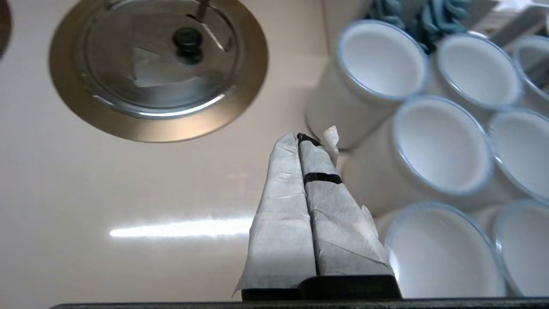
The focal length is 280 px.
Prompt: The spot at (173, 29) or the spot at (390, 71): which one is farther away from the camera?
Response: The spot at (173, 29).

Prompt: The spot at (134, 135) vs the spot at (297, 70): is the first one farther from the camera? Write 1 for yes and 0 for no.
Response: 0

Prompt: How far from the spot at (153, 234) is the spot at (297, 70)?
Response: About 30.7 centimetres.

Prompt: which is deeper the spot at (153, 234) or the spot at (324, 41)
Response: The spot at (324, 41).

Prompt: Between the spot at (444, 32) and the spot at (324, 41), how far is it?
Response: About 18.8 centimetres.

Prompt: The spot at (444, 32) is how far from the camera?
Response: About 33.3 centimetres.

